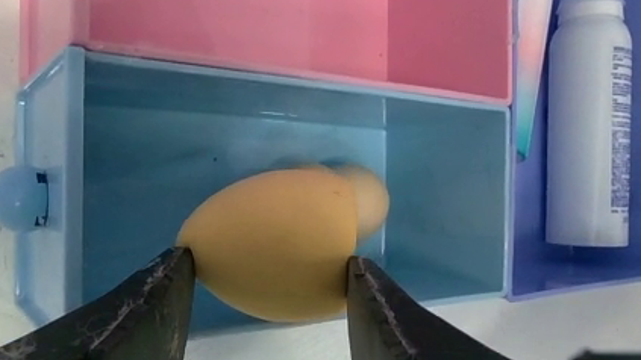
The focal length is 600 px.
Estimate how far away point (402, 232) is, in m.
0.277
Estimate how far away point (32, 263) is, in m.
0.180
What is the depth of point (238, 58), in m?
0.242
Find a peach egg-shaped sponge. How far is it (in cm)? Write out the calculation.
Location: (272, 241)
Edge pixels: (178, 245), (355, 245)
Size in pixels = 355 − 178 = 177 px
Actual size ≈ 4.7 cm
Distance from the camera = focal length × actual size ÷ size in pixels = 600 × 4.7 ÷ 177 = 15.9 cm
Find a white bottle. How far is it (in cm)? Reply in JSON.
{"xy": [588, 85], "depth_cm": 32.8}
